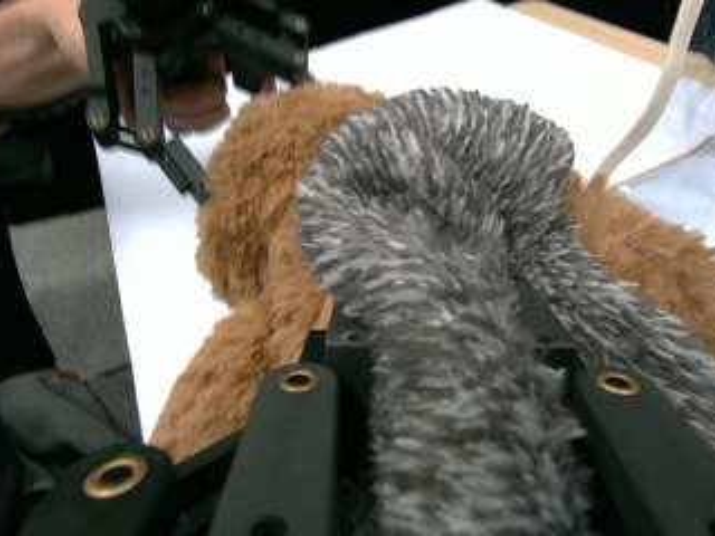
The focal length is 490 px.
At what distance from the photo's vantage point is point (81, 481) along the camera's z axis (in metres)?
0.058

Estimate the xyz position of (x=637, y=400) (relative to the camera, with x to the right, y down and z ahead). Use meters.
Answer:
(0.040, 0.019, 0.066)

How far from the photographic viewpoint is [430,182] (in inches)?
3.60

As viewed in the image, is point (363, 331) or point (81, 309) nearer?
point (363, 331)

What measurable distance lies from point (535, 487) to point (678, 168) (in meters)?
0.360

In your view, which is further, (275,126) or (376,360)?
(275,126)

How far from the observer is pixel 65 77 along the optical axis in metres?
0.340

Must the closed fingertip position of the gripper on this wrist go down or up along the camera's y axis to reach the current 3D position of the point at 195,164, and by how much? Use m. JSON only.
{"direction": "up", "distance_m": 0.056}

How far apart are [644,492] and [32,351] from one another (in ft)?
1.955

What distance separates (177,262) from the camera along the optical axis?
0.345 meters

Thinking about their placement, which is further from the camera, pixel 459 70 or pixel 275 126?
pixel 459 70

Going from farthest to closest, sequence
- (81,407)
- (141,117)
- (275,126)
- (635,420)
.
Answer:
1. (81,407)
2. (141,117)
3. (275,126)
4. (635,420)

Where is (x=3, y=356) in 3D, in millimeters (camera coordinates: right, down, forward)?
(-354, 88, 501)

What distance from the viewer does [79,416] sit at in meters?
0.365

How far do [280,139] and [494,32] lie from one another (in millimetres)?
480

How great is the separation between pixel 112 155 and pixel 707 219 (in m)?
0.490

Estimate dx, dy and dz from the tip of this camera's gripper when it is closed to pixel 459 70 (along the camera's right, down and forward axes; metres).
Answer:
(0.091, -0.212, 0.386)

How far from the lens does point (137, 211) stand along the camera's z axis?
0.396m

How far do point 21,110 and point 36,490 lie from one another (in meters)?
0.254

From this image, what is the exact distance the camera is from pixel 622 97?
41.9cm

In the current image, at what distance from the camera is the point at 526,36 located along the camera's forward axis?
53.8cm

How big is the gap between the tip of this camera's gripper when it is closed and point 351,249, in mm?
29

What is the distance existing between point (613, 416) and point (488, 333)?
2.0 cm

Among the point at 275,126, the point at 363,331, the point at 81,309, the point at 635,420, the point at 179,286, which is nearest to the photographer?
the point at 635,420

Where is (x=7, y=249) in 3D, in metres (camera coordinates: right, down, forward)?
(-0.322, -0.018, 0.463)

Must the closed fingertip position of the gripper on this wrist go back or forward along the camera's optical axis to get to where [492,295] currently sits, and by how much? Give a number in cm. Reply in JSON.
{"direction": "back", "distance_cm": 3.3}

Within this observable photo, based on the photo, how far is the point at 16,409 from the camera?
0.375m
